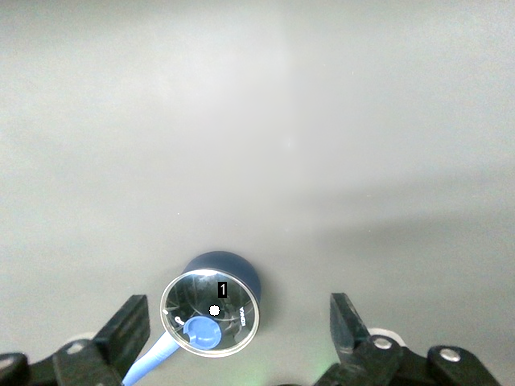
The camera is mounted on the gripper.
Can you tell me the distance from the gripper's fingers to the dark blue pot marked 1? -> I'd put it at 0.394m.
